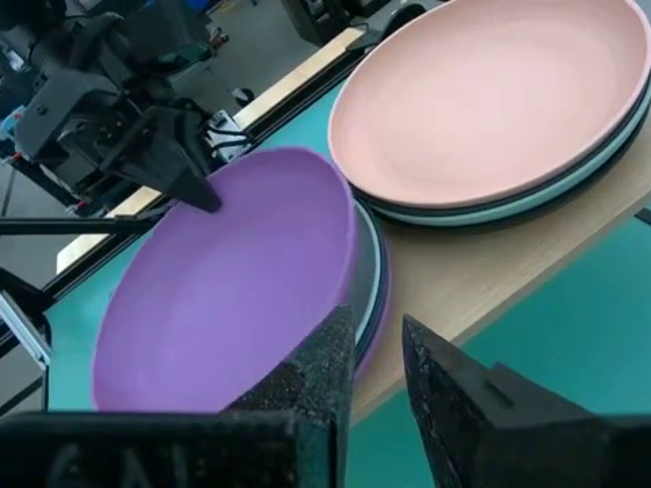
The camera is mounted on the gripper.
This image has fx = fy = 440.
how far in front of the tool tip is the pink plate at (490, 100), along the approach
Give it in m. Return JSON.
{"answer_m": 0.199}
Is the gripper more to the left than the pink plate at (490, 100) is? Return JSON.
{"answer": true}
